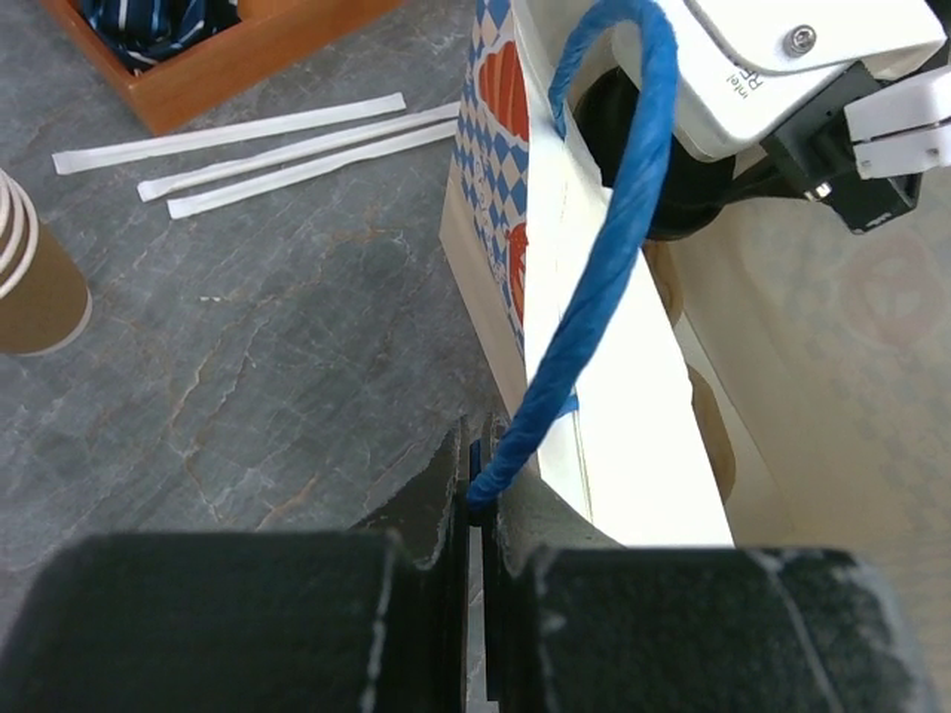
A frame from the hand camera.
fingertips to the white straw at <70, 162>, forward component along the gripper's pointing direction only? [metres]
=> 0.266 meters
Sideways distance, fingertips to the bag at <621, 456>? [metres]
=> 0.040 meters to the right
Could you work out how far sideways the hand must move to line up with the white straw at <70, 162>? [metres]
=> 0.274 meters to the left
